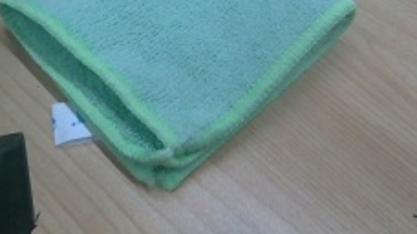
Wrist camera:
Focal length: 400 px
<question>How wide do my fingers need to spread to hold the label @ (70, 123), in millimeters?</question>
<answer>About 13 millimeters across.</answer>
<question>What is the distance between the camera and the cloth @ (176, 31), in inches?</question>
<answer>Looks like 6.8 inches.</answer>
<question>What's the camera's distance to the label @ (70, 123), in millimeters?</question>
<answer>About 172 millimeters from the camera.</answer>
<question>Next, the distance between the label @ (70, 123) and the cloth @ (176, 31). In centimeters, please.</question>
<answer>Around 6.1 centimeters.</answer>
